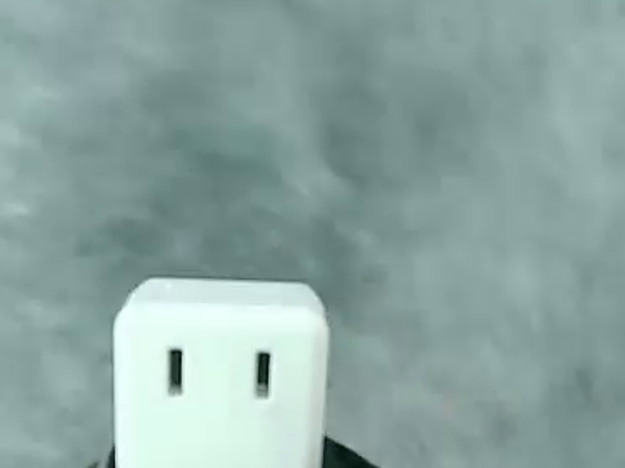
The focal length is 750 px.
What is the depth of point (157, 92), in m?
0.132
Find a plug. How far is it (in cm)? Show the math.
Pixel: (219, 360)
Endpoints: (115, 456), (319, 456)
Apparent span = 319 − 115 = 204 px
Actual span ≈ 2.9 cm
Distance = focal length × actual span ÷ apparent span = 750 × 2.9 ÷ 204 = 10.7 cm
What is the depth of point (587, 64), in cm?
13.0
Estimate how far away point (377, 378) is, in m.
0.150
